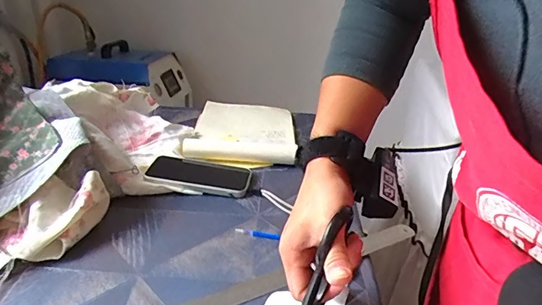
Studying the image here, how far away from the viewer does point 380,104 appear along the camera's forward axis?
16.79 inches

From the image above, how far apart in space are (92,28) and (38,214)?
42.92 inches

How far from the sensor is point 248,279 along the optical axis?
46.4cm

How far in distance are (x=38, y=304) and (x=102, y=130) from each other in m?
0.327

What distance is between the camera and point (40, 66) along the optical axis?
1.262 meters

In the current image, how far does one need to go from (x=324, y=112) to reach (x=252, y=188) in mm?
257

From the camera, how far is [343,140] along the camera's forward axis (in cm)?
39.1

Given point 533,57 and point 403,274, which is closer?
point 533,57

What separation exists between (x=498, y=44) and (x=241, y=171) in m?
0.500

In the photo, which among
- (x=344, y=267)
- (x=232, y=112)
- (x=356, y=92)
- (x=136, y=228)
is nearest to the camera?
(x=344, y=267)

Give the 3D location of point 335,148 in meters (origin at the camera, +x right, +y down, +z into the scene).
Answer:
(0.059, -0.004, 0.382)

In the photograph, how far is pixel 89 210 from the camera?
0.515 meters

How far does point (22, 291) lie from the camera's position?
1.424 feet

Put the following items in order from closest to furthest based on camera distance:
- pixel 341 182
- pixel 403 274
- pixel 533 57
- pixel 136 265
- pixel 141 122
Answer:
pixel 533 57, pixel 341 182, pixel 136 265, pixel 141 122, pixel 403 274

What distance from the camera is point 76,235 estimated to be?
49.9 cm

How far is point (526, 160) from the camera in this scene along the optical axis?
0.484ft

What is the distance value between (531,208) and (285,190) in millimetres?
469

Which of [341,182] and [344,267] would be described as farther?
[341,182]

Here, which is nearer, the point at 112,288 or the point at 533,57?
the point at 533,57

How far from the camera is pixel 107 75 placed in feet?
3.966

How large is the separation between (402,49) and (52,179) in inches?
16.95

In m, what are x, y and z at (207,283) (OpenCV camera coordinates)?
(-0.069, 0.142, 0.459)

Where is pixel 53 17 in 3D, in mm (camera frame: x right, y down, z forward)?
(-646, -399, 1255)
